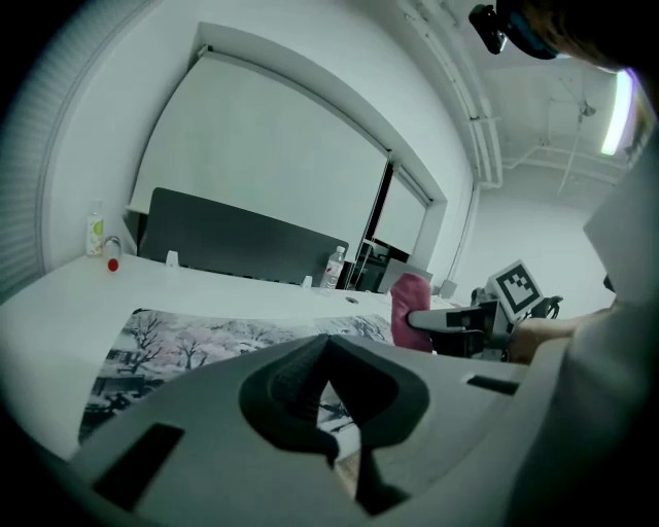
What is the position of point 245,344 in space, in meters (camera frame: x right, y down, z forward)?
(-0.170, 0.171, 0.273)

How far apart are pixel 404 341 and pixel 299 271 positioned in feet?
1.71

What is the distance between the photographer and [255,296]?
1.548 feet

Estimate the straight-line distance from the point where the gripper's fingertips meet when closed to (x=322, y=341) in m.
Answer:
0.02

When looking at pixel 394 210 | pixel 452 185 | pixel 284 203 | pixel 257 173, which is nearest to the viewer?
pixel 257 173

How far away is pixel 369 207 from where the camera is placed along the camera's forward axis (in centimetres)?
101.4

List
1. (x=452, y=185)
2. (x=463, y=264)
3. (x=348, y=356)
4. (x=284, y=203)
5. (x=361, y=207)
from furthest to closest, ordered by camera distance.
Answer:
(x=463, y=264), (x=452, y=185), (x=361, y=207), (x=284, y=203), (x=348, y=356)

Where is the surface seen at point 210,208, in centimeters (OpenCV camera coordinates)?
(-38.4, -17.0, 42.0)

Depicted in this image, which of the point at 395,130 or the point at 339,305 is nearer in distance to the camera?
the point at 339,305

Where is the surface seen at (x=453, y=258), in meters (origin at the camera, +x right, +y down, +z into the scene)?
(1.906, -0.028, 2.009)

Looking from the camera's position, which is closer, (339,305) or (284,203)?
(339,305)

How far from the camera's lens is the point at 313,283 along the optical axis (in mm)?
719

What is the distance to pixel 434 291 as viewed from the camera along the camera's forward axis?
1.83m

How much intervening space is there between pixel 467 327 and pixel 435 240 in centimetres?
159.7

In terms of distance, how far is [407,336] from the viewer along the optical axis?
0.20m

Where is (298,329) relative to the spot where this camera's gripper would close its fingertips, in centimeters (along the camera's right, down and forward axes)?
(-9.0, 13.0, 27.7)

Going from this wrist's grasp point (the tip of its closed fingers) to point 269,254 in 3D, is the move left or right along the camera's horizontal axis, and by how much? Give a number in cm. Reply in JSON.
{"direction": "left", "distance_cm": 23.7}

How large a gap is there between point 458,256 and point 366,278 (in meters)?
1.87

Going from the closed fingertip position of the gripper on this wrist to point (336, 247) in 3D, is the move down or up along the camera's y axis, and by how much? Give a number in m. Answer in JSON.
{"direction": "up", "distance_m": 0.114}

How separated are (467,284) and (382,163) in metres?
2.33

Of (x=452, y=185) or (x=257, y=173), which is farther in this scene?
(x=452, y=185)

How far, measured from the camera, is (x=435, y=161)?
1079 millimetres

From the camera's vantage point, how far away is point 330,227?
90.2cm

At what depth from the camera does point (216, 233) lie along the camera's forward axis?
45.5 cm

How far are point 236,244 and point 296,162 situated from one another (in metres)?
0.50

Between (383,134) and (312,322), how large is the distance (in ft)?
3.86

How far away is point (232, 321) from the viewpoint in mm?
319
